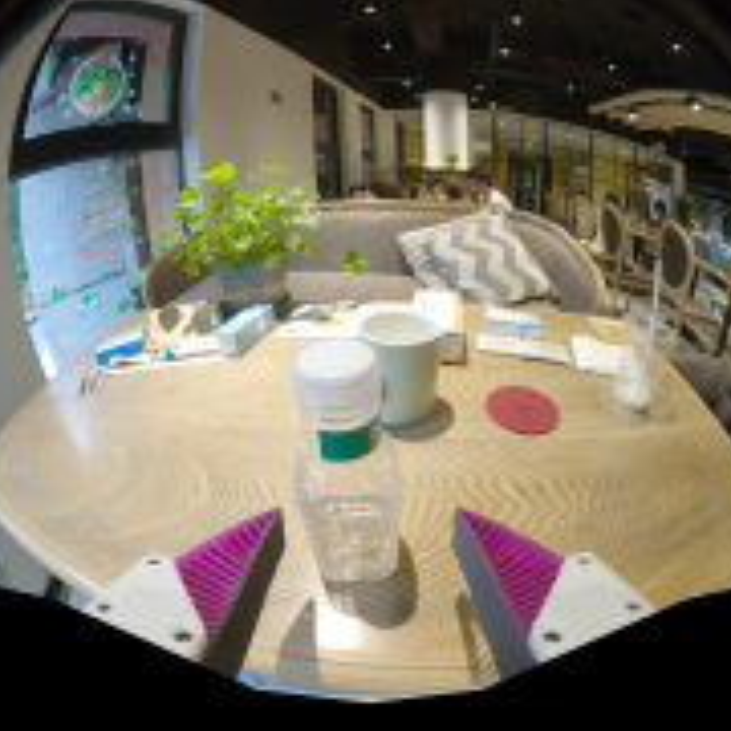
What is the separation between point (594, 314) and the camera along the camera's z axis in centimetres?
98.5

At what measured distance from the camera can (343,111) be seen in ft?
12.77

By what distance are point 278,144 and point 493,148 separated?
428.0cm

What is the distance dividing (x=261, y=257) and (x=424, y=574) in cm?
52.4

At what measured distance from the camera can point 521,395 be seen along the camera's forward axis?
1.305 ft

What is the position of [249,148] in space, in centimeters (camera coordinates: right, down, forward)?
(-80.6, -152.2, 203.9)

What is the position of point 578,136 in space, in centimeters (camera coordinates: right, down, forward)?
(368.4, -407.7, 430.8)

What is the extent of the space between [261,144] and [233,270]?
7.410ft

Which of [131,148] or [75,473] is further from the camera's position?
[131,148]

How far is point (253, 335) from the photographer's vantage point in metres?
0.54

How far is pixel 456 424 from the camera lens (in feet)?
1.19

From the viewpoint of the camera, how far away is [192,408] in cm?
40.0

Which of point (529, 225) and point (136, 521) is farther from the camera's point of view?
point (529, 225)

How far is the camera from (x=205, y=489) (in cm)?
28.9

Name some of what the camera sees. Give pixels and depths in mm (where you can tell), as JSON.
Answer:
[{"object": "small glass", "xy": [635, 371]}, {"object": "striped cushion", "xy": [477, 261], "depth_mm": 1207}, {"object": "pale cup", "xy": [404, 363], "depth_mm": 320}, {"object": "red coaster", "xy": [525, 408], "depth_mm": 376}, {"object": "plant", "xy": [237, 225], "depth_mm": 521}]

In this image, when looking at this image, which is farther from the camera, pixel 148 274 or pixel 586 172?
pixel 586 172

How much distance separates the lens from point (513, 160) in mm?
4954

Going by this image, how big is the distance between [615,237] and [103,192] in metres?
3.33
